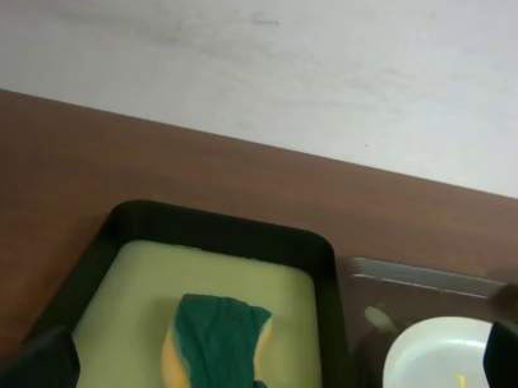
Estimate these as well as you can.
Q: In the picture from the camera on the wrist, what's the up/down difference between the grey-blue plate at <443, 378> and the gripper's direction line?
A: 19 cm down
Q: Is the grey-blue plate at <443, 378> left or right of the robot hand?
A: right
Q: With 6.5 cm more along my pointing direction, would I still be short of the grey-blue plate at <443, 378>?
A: yes
